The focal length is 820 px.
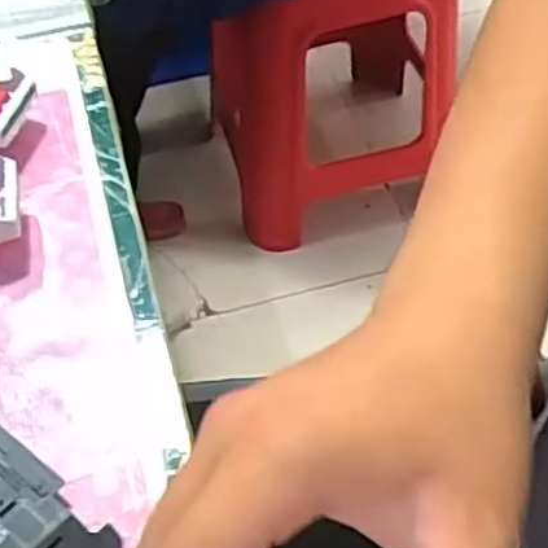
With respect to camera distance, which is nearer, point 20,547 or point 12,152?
point 20,547

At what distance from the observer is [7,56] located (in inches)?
21.54

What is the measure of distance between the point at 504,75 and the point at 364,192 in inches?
41.91

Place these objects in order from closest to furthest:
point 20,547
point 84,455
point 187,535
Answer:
point 187,535 → point 20,547 → point 84,455

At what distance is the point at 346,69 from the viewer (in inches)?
62.29

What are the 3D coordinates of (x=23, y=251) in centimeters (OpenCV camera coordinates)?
(-13.5, -1.2, 43.9)

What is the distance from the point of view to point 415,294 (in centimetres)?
26.7

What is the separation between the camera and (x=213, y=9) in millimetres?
1049

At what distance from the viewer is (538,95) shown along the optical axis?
0.33 m

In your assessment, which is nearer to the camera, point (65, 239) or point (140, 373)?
point (140, 373)

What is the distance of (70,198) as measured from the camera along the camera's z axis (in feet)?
1.53

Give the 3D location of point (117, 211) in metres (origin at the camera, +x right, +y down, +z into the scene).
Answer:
(-0.089, -0.035, 0.464)

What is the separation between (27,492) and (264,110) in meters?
1.23

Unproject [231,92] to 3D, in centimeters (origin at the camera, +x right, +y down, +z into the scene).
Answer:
(-7.7, -32.1, 146.9)

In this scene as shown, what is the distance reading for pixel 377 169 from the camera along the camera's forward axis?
130.7 cm

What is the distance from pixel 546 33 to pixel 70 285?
25.7cm

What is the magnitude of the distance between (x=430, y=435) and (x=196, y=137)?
133.6 cm

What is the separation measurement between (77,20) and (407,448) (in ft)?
1.48

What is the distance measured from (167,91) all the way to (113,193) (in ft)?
3.95

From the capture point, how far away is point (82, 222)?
0.46m

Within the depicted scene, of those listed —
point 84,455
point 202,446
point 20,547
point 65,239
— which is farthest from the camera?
point 65,239

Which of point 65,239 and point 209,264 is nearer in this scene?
point 65,239

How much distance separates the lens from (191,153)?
1.48 metres
